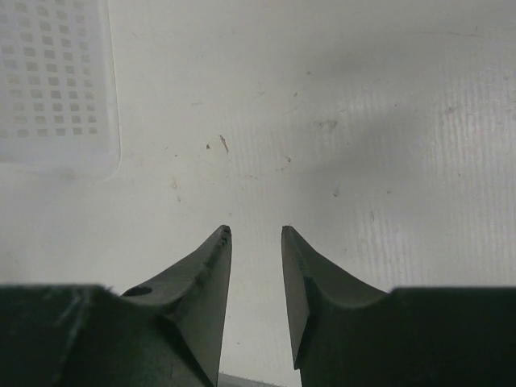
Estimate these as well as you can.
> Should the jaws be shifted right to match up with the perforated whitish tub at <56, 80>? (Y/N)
N
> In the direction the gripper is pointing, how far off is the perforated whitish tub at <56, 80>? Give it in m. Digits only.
0.213
